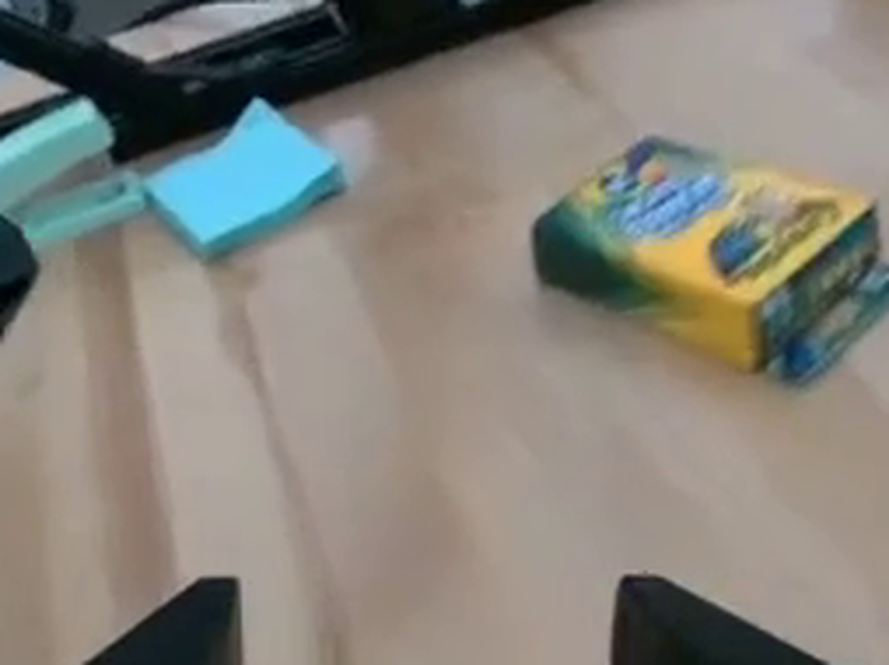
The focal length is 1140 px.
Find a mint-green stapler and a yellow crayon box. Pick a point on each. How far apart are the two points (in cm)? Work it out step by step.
Mint-green stapler: at (68, 138), depth: about 54.6 cm
Yellow crayon box: at (705, 243), depth: about 39.2 cm
Difference in the image plane: about 26.5 cm
Depth difference = 54.6 - 39.2 = 15.4 cm
Total distance = sqrt(difference in the image plane^2 + depth difference^2) = sqrt(26.5^2 + 15.4^2) = 30.6 cm
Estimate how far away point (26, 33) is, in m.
0.56
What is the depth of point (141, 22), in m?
0.74
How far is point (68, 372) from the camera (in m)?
0.48
